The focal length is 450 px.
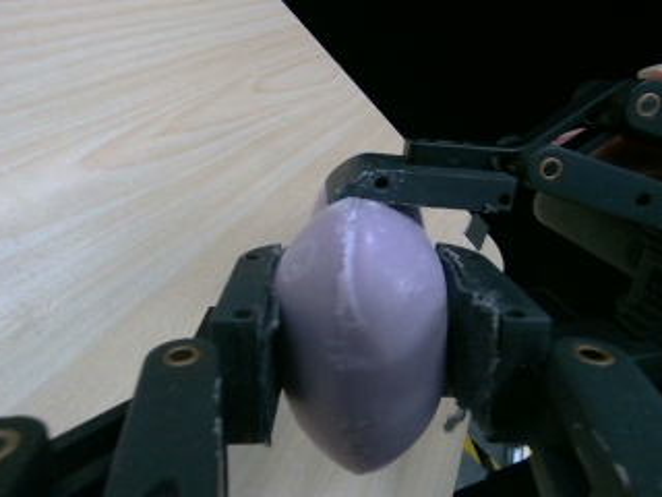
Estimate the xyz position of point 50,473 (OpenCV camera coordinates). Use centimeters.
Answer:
(-3.5, 2.8, 5.5)

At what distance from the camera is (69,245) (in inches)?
7.21

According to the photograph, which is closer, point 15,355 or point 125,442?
point 125,442

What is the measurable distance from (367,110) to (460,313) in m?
0.351

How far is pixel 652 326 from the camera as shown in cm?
10.6

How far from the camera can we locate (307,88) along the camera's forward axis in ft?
1.177

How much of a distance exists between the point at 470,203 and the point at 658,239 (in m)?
0.075

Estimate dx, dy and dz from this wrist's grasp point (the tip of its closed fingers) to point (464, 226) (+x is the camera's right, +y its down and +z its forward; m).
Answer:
(0.111, -0.027, 0.288)

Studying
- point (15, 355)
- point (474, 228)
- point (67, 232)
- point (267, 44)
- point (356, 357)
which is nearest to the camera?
point (356, 357)

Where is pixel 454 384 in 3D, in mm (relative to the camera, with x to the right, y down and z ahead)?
(23, 25, 84)

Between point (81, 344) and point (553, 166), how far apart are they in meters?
0.169

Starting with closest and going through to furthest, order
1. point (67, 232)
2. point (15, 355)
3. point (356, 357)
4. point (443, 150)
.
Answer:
point (356, 357) < point (443, 150) < point (15, 355) < point (67, 232)

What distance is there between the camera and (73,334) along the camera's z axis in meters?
0.169

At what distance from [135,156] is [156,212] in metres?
0.033

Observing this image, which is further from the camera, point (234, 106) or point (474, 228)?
point (474, 228)

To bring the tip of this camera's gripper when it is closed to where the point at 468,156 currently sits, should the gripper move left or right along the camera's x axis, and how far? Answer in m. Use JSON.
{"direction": "right", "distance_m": 0.023}

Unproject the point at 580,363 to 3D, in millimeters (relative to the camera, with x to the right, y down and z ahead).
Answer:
(36, 16, 64)

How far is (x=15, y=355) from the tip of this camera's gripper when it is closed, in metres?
0.128

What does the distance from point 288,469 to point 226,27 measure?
11.69 inches

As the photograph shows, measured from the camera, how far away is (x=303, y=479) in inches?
7.90

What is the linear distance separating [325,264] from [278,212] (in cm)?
19.8

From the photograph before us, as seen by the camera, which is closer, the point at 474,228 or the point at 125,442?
the point at 125,442

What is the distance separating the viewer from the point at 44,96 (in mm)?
208

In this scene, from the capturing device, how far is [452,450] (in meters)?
0.268

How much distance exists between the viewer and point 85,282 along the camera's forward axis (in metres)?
0.181

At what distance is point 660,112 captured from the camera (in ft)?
0.336

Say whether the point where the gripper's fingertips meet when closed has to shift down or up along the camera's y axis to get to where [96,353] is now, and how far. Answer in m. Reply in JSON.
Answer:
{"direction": "down", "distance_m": 0.033}
